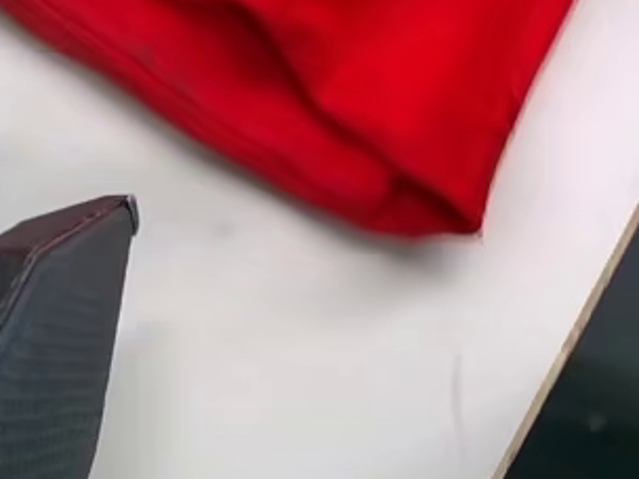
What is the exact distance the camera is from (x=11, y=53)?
0.14m

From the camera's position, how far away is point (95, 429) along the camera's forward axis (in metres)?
0.09

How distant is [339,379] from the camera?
0.467 feet

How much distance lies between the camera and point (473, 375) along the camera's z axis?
0.15m

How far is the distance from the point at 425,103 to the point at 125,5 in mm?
55

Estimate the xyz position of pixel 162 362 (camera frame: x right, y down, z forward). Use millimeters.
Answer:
(-25, 20, 138)

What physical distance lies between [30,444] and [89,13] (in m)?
0.09

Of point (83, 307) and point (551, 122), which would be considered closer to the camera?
point (83, 307)

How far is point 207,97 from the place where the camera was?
5.53 inches

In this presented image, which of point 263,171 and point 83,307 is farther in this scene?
point 263,171

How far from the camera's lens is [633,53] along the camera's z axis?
0.16m

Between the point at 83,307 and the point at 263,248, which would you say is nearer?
the point at 83,307

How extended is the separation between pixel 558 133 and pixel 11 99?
97mm

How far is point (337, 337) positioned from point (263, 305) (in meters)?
0.01

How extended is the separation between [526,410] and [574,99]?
58 mm

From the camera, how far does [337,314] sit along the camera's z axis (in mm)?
143

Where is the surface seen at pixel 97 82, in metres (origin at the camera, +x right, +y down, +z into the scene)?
(-0.038, -0.027, 0.141)

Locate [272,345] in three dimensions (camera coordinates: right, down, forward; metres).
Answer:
(-0.008, 0.017, 0.141)

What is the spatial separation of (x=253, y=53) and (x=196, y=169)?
0.88 inches

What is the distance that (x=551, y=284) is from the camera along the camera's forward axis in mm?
149

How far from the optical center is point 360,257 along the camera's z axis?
14.4 cm
